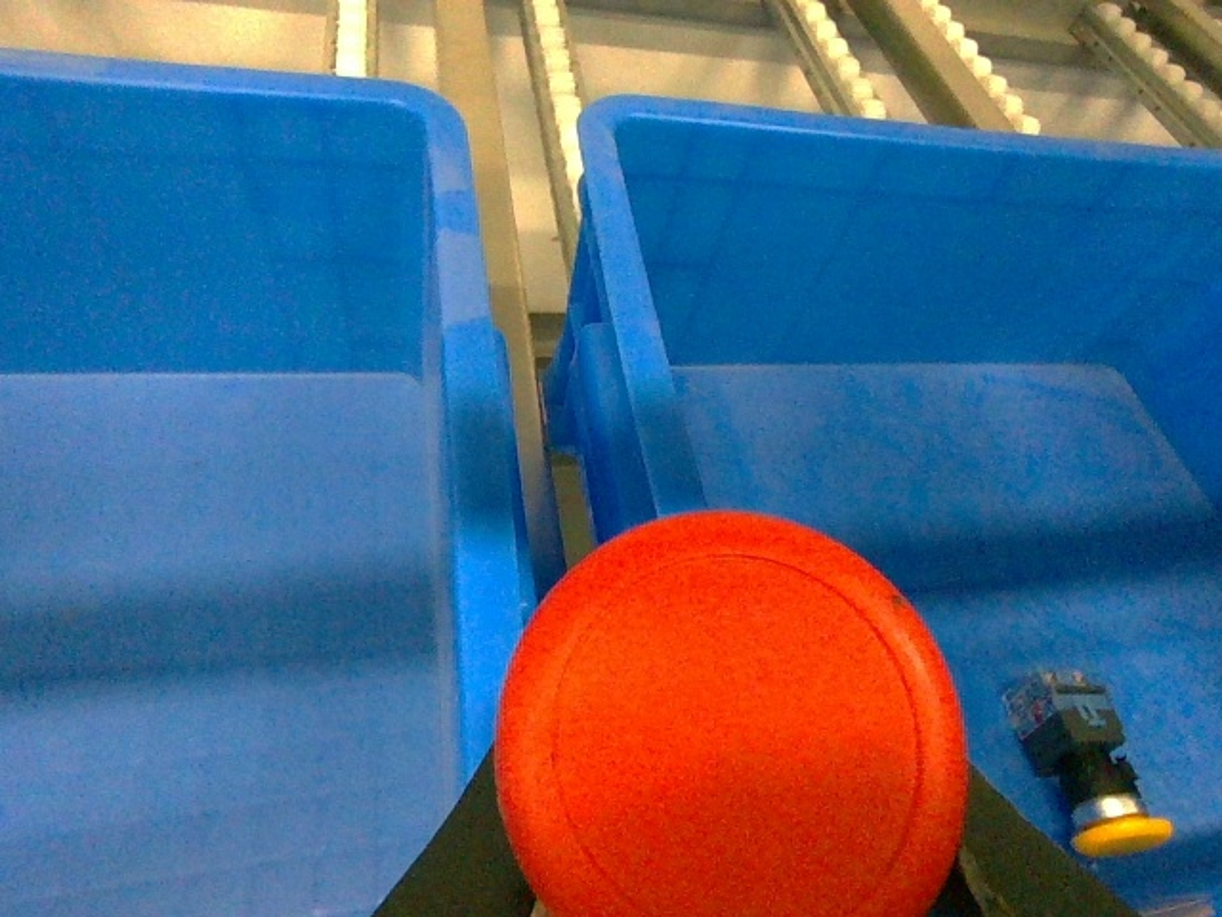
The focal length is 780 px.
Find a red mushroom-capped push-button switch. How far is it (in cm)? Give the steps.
Position in the image: (724, 717)
Endpoints: (499, 714), (961, 714)
Apparent span = 961 − 499 = 462 px
Real span ≈ 3.7 cm
Depth = focal length × real span ÷ apparent span = 780 × 3.7 ÷ 462 = 6.2 cm
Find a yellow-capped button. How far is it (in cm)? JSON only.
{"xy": [1093, 763], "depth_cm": 34.2}
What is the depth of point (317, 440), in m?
0.377
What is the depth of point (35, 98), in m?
0.260
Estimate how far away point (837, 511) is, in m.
0.426
